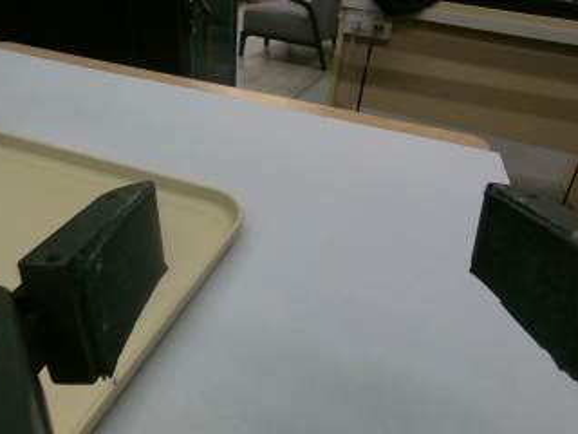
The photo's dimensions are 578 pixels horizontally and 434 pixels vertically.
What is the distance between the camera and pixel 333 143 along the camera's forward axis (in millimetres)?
392

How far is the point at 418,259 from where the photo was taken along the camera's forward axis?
0.832 feet

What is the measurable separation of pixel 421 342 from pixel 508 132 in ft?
5.067

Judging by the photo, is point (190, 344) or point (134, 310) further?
point (190, 344)

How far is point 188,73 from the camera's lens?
1840 mm

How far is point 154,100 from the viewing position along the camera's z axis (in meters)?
0.449

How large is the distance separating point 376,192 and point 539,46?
1.369m

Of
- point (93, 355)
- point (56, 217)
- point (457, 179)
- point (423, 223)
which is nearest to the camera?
point (93, 355)

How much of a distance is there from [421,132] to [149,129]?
34.6 cm

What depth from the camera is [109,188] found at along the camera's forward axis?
0.938 feet

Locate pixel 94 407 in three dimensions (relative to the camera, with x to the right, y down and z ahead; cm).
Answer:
(-7.3, 7.2, 14.9)

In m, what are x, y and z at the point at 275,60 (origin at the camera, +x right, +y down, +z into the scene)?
(-0.115, -1.362, 3.418)

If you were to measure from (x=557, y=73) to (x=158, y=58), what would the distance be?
150.3cm

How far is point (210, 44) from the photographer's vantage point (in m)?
2.098

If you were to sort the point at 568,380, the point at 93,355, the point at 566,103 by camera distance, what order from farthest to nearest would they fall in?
the point at 566,103
the point at 568,380
the point at 93,355

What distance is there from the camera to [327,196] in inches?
12.16

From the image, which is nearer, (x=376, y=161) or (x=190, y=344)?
(x=190, y=344)

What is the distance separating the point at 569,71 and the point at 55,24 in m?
1.691

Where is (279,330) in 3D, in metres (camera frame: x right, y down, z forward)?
(-0.005, 0.057, 0.200)

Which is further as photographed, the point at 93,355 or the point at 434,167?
the point at 434,167

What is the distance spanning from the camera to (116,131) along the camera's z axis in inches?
14.70

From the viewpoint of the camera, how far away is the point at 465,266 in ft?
0.825

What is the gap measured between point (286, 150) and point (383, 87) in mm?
1317
